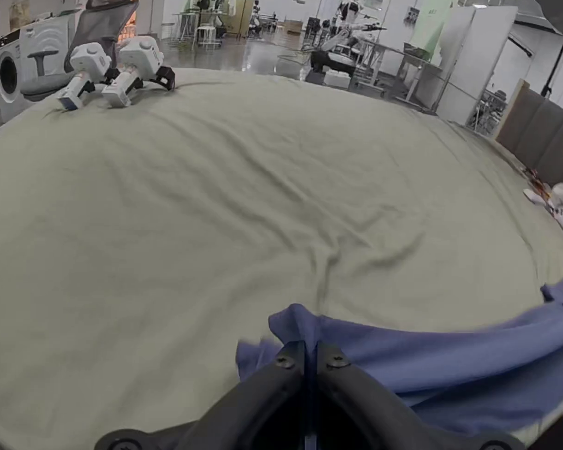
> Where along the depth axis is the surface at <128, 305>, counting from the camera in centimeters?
20.9
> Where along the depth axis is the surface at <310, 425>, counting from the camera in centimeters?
8.0
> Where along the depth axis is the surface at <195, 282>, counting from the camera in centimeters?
24.1
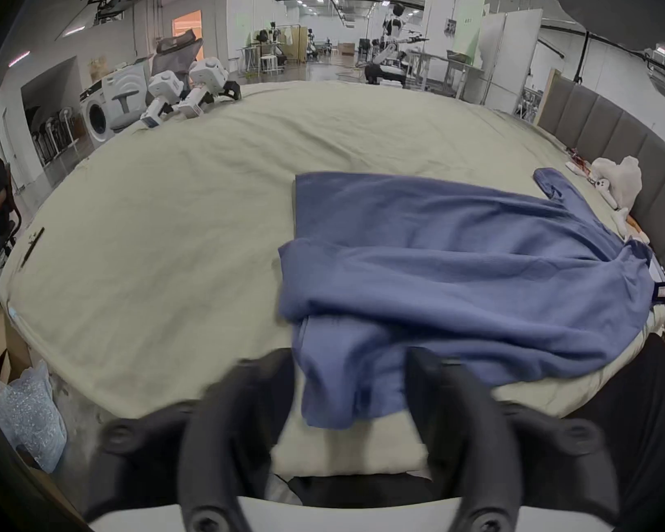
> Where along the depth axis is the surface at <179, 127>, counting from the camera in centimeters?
46.2
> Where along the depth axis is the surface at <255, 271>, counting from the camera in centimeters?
19.3
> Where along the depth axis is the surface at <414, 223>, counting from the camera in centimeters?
22.6
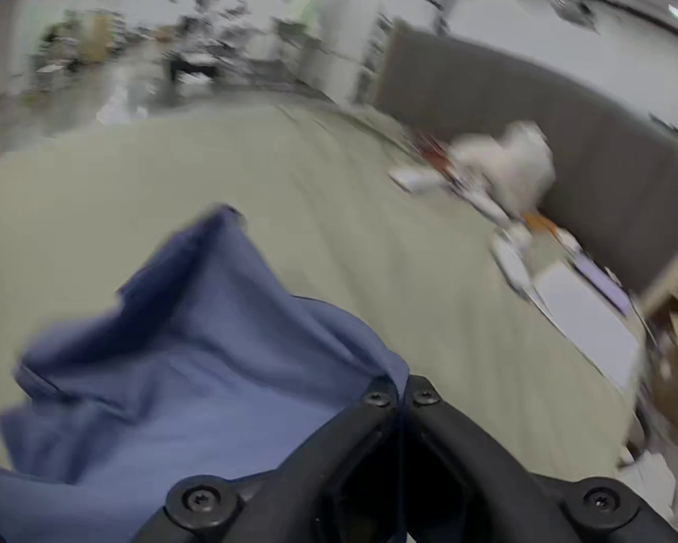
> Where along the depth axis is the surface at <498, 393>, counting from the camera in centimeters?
23.8
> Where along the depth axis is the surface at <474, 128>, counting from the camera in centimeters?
65.9
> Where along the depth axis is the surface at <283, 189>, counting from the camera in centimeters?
44.6
